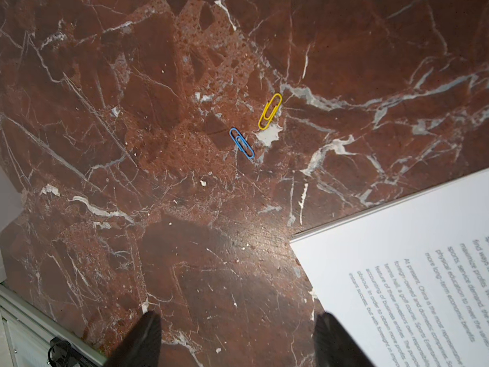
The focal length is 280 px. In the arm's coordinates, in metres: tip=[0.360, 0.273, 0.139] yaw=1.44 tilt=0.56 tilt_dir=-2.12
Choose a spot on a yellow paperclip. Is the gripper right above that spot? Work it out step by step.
Yellow paperclip: pixel (276, 95)
Where the gripper would land: (325, 200)
Offset right in the image ≈ -0.040 m
Offset up in the image ≈ 0.069 m
Image right, in the arm's axes = (cos(yaw), sin(yaw)) = (cos(1.44), sin(1.44)) = (0.130, 0.991)
Image up, in the arm's axes = (-sin(yaw), cos(yaw)) = (-0.991, 0.130)
Move = offset right * image right + offset up * image up = -0.040 * (0.130, 0.991) + 0.069 * (-0.991, 0.130) = (-0.074, -0.031) m
Target = tip + move = (0.360, 0.273) + (-0.074, -0.031) = (0.286, 0.242) m
Length of the move = sqrt((-0.074)^2 + (-0.031)^2) = 0.080 m
Lined up (within 0.02 m)? 0.080 >= 0.02, so no
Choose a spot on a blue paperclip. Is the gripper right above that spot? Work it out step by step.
Blue paperclip: pixel (235, 133)
Where the gripper would land: (325, 200)
Offset right in the image ≈ -0.076 m
Offset up in the image ≈ 0.040 m
Image right, in the arm's axes = (cos(yaw), sin(yaw)) = (cos(1.44), sin(1.44)) = (0.130, 0.991)
Image up, in the arm's axes = (-sin(yaw), cos(yaw)) = (-0.991, 0.130)
Move = offset right * image right + offset up * image up = -0.076 * (0.130, 0.991) + 0.040 * (-0.991, 0.130) = (-0.050, -0.070) m
Target = tip + move = (0.360, 0.273) + (-0.050, -0.070) = (0.310, 0.203) m
Length of the move = sqrt((-0.050)^2 + (-0.070)^2) = 0.086 m
Lined up (within 0.02 m)? 0.086 >= 0.02, so no
